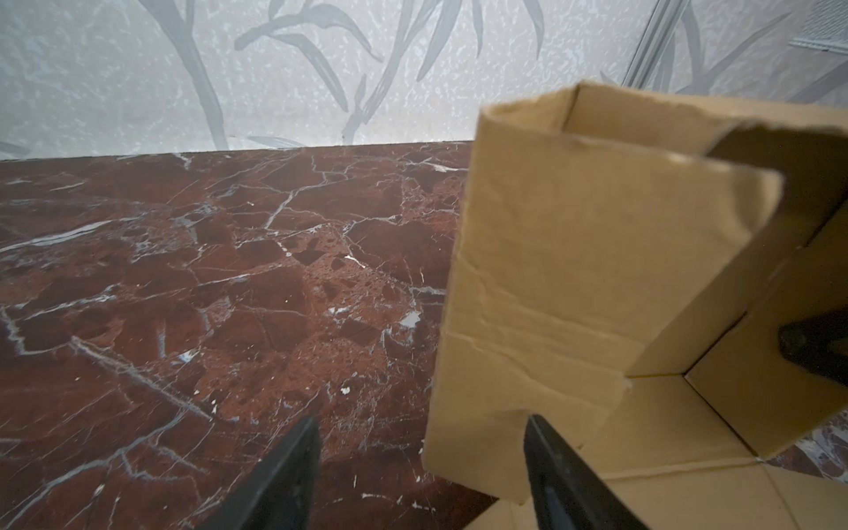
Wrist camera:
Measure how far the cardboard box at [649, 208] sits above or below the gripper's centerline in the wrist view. 7.1 cm up
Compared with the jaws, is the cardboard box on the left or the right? Right
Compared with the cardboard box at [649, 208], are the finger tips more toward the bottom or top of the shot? Bottom
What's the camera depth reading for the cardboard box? 5.8 cm
